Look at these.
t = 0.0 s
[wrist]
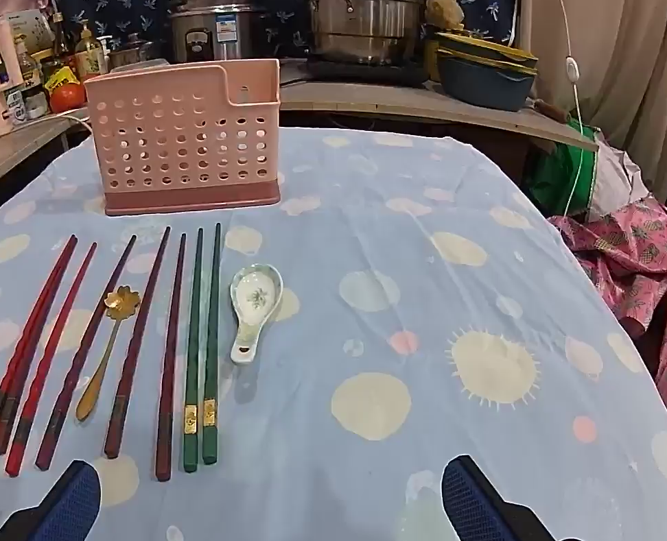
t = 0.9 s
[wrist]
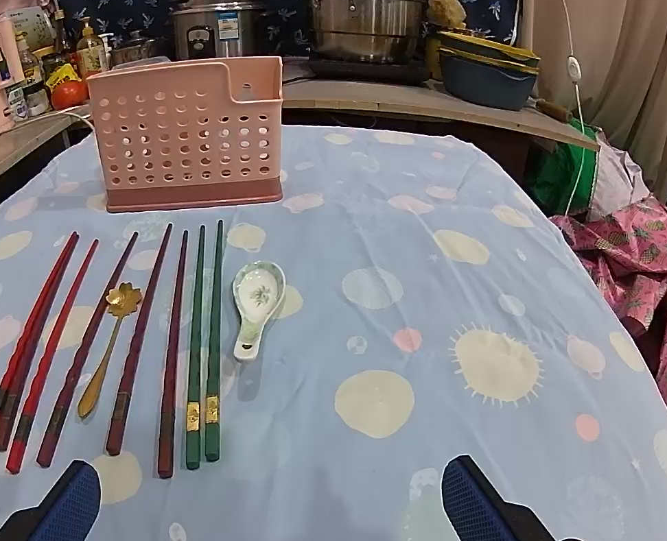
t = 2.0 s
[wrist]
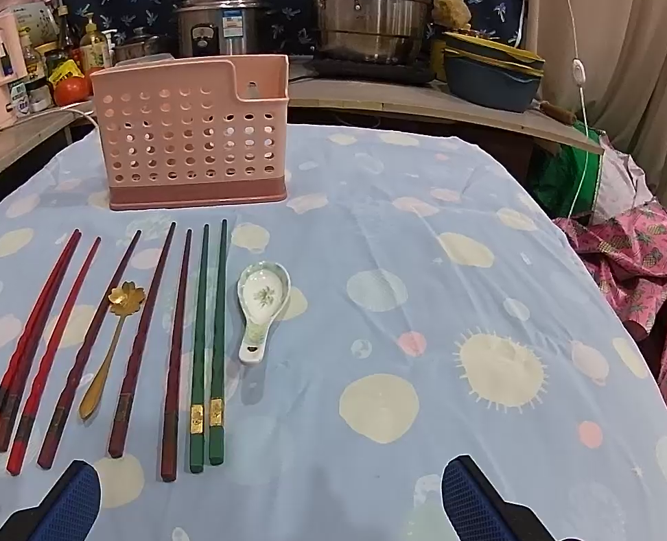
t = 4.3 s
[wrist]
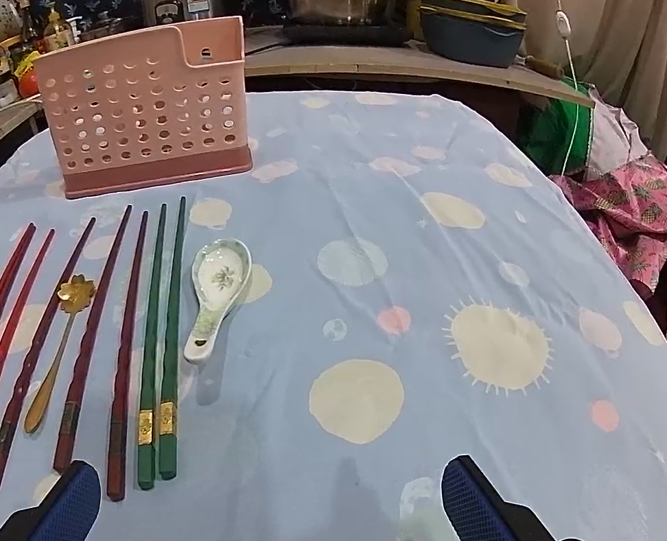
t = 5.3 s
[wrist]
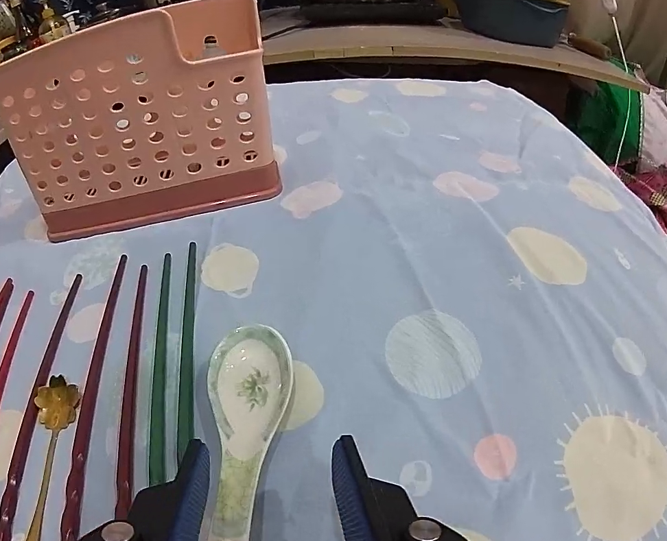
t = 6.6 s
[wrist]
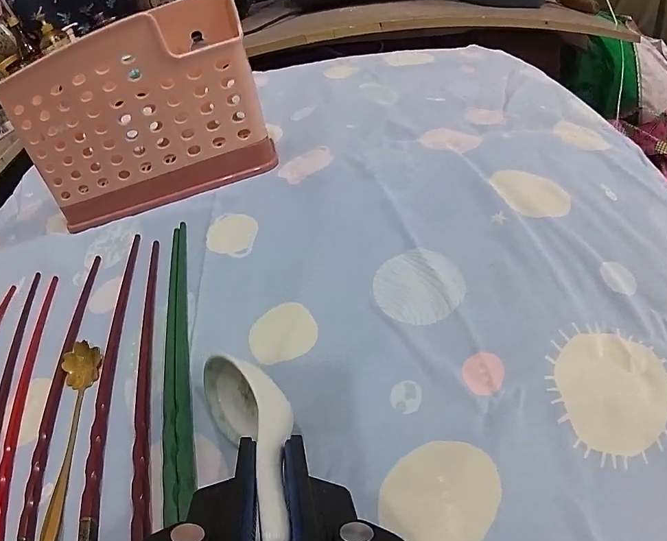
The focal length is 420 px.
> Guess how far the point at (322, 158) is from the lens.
About 12.3 in from the camera.
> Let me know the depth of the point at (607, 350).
I'd estimate 6.6 in.
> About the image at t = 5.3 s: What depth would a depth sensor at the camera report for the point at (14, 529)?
Close to 4.8 in.
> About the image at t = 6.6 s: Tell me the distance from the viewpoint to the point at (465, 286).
Estimated at 8.0 in.
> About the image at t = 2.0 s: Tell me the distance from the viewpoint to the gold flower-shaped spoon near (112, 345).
Estimated at 10.0 in.
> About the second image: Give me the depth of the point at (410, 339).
It's about 11.0 in away.
